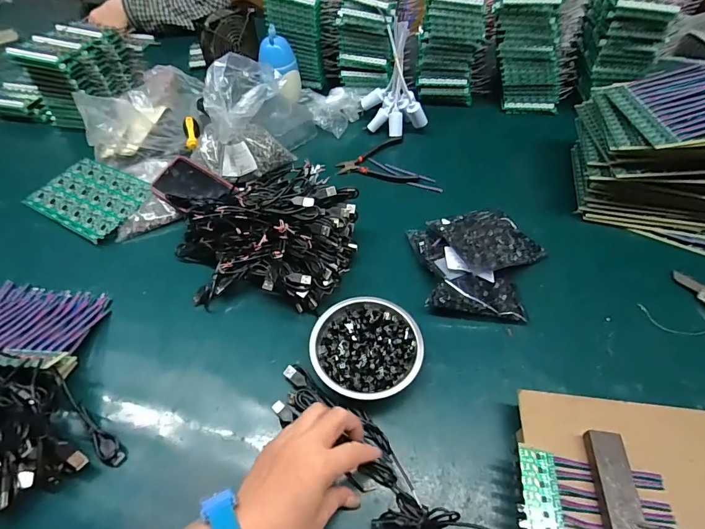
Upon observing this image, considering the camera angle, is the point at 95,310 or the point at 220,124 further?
the point at 220,124

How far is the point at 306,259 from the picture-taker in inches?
20.61

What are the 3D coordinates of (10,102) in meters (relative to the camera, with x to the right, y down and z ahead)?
(-0.749, -0.355, 0.863)

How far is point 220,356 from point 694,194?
0.735 meters

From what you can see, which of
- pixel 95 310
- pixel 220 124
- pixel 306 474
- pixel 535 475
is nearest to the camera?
pixel 306 474

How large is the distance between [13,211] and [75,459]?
0.507 m

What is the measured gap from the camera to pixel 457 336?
51.6 cm

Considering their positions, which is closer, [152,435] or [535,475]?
[535,475]

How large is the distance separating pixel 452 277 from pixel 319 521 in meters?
0.328

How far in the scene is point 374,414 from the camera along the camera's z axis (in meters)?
0.435

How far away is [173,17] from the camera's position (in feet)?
3.569

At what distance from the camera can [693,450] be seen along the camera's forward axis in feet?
1.254

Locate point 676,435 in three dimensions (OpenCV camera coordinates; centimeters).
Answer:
(32.1, 16.9, 39.0)

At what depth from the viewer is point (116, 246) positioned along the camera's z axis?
2.035 feet

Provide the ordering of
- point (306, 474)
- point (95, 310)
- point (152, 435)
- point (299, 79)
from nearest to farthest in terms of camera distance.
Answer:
1. point (306, 474)
2. point (152, 435)
3. point (95, 310)
4. point (299, 79)

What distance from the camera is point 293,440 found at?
36.2 centimetres

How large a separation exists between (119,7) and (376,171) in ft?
3.096

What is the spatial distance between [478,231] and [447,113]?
1.353ft

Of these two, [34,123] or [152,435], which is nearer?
[152,435]

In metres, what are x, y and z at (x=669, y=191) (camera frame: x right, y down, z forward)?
(0.506, -0.116, 0.628)

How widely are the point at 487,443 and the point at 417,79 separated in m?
0.714

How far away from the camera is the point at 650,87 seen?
1.928ft

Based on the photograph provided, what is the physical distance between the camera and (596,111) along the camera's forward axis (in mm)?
623
